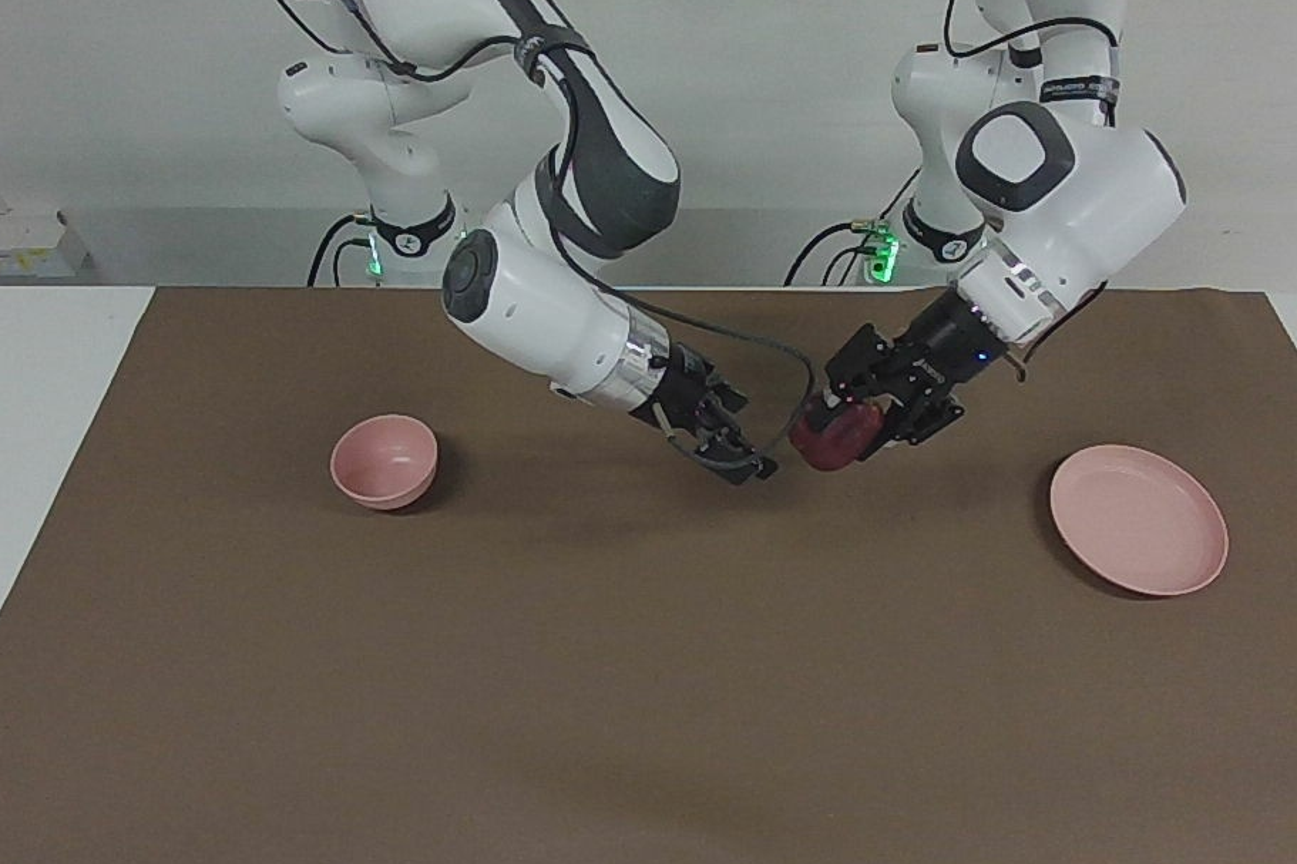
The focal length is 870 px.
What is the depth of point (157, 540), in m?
0.992
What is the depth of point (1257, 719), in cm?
88.7
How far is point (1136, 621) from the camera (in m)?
0.947
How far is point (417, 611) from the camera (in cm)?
94.6
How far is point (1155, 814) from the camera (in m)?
0.829
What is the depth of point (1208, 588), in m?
0.968
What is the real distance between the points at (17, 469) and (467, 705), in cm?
64.1
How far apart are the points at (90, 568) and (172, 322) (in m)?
0.377
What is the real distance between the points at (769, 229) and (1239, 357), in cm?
102.4
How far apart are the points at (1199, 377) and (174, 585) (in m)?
1.285
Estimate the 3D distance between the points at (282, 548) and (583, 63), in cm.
63.6
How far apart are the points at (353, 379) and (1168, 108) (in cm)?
165.1
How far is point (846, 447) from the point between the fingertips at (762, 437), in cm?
8.8
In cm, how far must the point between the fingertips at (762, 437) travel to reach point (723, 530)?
19.4
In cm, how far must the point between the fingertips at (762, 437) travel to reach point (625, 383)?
19.8
